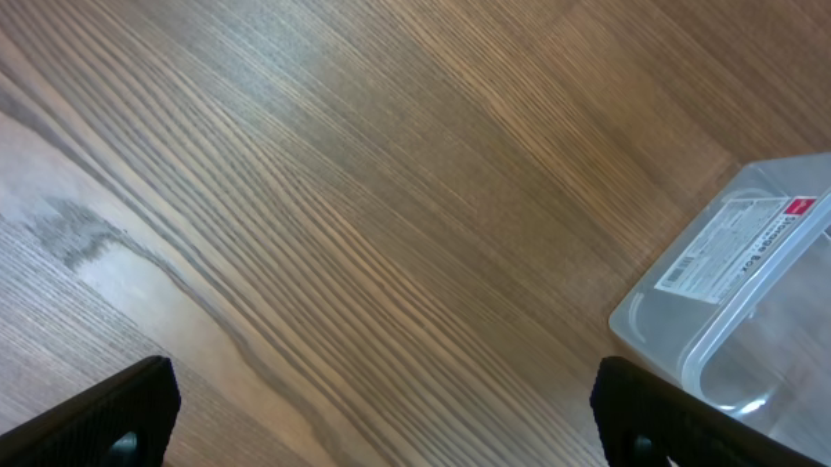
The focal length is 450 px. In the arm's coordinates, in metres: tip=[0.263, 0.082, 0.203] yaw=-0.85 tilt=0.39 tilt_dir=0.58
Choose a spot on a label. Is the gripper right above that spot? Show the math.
Label: at (750, 225)
Going straight down, the gripper lands at: (367, 247)
Error right in the picture ~ 0.224 m
Error up in the picture ~ 0.022 m
Picture right, in the arm's axes = (cos(yaw), sin(yaw)) = (cos(-0.85), sin(-0.85)) = (0.660, -0.751)
Picture up, in the arm's axes = (-sin(yaw), cos(yaw)) = (0.751, 0.660)
Move = error right * picture right + error up * picture up = 0.224 * (0.660, -0.751) + 0.022 * (0.751, 0.660) = (0.164, -0.154) m
Goal = tip + move = (0.263, 0.082) + (0.164, -0.154) = (0.427, -0.072) m
Distance to move = sqrt(0.164**2 + (-0.154)**2) = 0.225 m
Lined up (within 0.02 m)? 0.225 >= 0.02, so no
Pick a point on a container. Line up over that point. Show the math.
Container: at (722, 317)
Going straight down, the gripper lands at: (367, 247)
Error right in the picture ~ 0.180 m
Error up in the picture ~ -0.022 m
Picture right, in the arm's axes = (cos(yaw), sin(yaw)) = (cos(-0.85), sin(-0.85)) = (0.660, -0.751)
Picture up, in the arm's axes = (-sin(yaw), cos(yaw)) = (0.751, 0.660)
Move = error right * picture right + error up * picture up = 0.180 * (0.660, -0.751) + (-0.022) * (0.751, 0.660) = (0.102, -0.150) m
Goal = tip + move = (0.263, 0.082) + (0.102, -0.150) = (0.365, -0.068) m
Distance to move = sqrt(0.102**2 + (-0.150)**2) = 0.181 m
Lined up to begin with (within 0.02 m)? 0.181 >= 0.02, so no
